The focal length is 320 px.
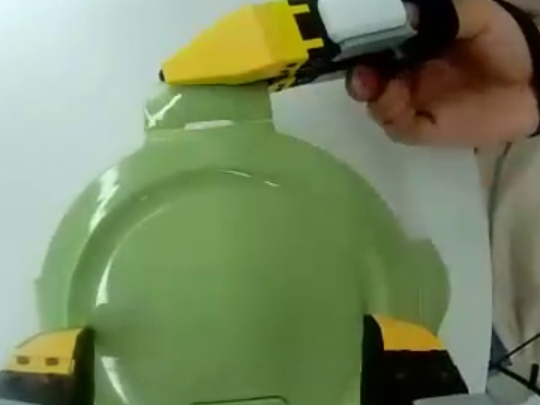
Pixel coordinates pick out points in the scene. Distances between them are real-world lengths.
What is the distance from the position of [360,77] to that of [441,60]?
0.175 feet

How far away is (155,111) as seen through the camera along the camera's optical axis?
0.112 metres

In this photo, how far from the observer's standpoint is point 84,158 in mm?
186

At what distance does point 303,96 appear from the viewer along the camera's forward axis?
0.213 m

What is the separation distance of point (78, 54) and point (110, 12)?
0.048 meters

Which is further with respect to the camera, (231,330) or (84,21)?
(84,21)

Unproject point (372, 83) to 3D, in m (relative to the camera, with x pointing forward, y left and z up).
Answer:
(0.149, -0.054, 0.060)

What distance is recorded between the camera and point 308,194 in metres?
0.122

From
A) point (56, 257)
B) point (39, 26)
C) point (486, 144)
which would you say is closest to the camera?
point (56, 257)

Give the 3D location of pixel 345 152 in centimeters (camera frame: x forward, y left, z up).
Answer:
(21.1, -5.2, 3.4)

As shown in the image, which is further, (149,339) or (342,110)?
(342,110)

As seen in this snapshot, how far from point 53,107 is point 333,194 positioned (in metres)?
0.208

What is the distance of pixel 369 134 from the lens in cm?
21.5

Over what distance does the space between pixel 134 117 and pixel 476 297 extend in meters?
0.292

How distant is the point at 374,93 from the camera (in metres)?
0.154

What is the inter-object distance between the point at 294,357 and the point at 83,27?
28.0 centimetres

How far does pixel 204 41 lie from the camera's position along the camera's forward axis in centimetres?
9.6

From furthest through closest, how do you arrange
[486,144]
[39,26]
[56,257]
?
[39,26], [486,144], [56,257]

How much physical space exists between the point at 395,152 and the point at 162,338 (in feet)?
0.627

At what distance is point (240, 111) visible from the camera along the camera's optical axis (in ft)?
0.379

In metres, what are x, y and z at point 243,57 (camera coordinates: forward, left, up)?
(0.096, 0.008, 0.047)

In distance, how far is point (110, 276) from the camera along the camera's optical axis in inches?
4.33

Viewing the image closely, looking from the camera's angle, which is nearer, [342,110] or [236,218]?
[236,218]
